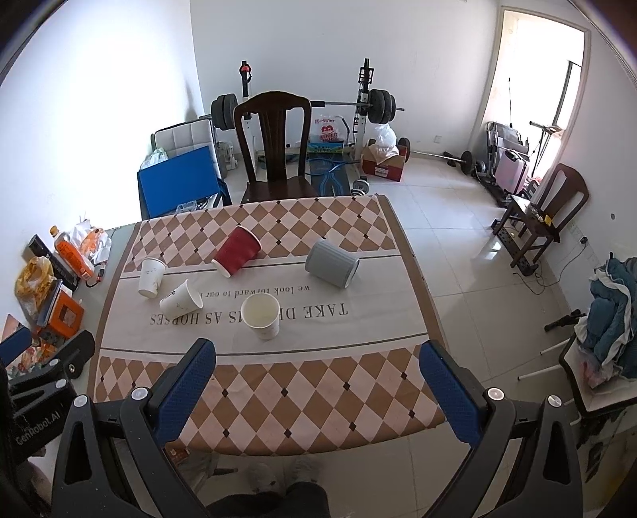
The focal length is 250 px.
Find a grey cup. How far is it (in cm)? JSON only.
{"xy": [335, 265], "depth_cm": 52.1}
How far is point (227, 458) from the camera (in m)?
0.828
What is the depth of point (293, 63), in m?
1.568
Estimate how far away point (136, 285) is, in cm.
55.8
